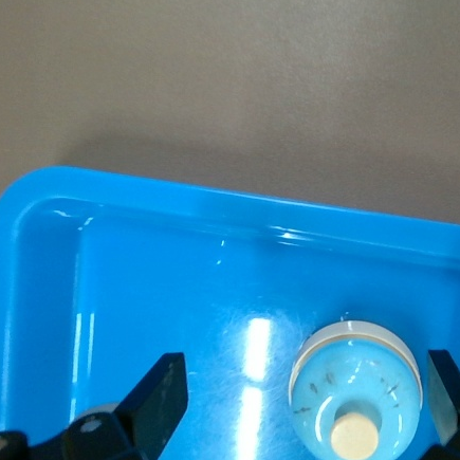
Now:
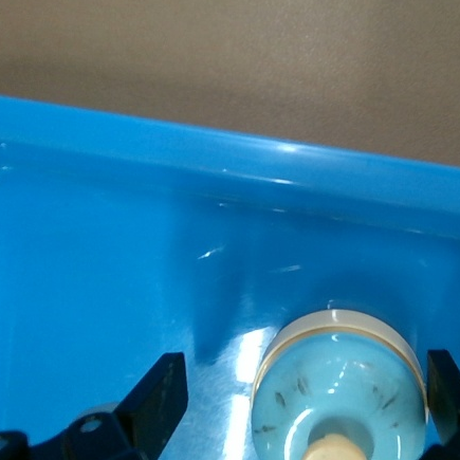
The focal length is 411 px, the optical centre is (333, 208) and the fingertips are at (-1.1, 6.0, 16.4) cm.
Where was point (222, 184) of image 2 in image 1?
[259, 231]
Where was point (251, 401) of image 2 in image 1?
[289, 390]
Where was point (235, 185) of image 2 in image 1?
[269, 232]
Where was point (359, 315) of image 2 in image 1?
[367, 325]
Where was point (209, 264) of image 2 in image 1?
[250, 288]
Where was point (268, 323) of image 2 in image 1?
[298, 330]
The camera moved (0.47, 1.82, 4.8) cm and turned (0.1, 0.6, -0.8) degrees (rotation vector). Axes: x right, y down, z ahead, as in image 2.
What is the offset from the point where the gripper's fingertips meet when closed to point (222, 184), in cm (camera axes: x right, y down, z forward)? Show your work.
In image 1: (259, 231)
Lens distortion: small
Without the rotation = (259, 231) rotated by (-0.1, -0.6, 0.8) degrees = (254, 231)
Parallax in y = 231 - 184 = 47 px
Pixels from centre = 231 - 208 = 23 px
Depth = (focal length * move down - pixels from centre * move ahead) / parallax = (411 * 1.82 - 23 * 4.8) / 47 = (748.02 - 110.4) / 47 = 637.62 / 47 = 13.6 cm
Right of the camera = (x - centre x) * depth / focal length = (222 - 333) * 13.6 / 411 = -3.7 cm
Down from the camera = (y - centre y) * depth / focal length = (184 - 208) * 13.6 / 411 = -0.8 cm
From the fingertips = (right, down, depth) - fingertips = (-3.7, -0.8, 13.6) - (-1.1, 6.0, 16.4) = (-2.6, -6.8, -2.8) cm
Between the fingers? no
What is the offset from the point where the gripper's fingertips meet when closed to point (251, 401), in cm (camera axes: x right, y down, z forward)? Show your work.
In image 1: (289, 390)
Lens distortion: small
Without the rotation = (289, 390) rotated by (-0.1, -0.6, 0.8) degrees = (282, 390)
Parallax in x = 282 - 251 = 31 px
Pixels from centre = 282 - 333 = -51 px
Depth = (focal length * move right - pixels from centre * move ahead) / parallax = (411 * 0.47 - (-51) * 4.8) / 31 = (193.17 - (-244.8)) / 31 = 437.97 / 31 = 14.1 cm
Right of the camera = (x - centre x) * depth / focal length = (251 - 333) * 14.1 / 411 = -2.8 cm
Down from the camera = (y - centre y) * depth / focal length = (401 - 208) * 14.1 / 411 = 6.6 cm
From the fingertips = (right, down, depth) - fingertips = (-2.8, 6.6, 14.1) - (-1.1, 6.0, 16.4) = (-1.7, 0.6, -2.3) cm
Between the fingers? yes
